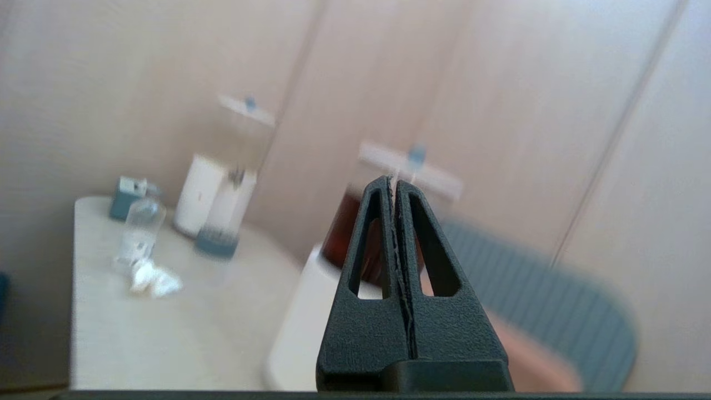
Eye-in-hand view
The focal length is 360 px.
Depth estimate for pixel (x=303, y=359), please. Round it. 60 cm.
Quick one: depth of pixel (x=58, y=216)? Round it. 101 cm.
Guess how far pixel (x=272, y=379) is from the lens. Round it. 66 cm.
Could you work out the distance between pixel (x=303, y=359) and pixel (x=272, y=379)? Round it. 11 cm.
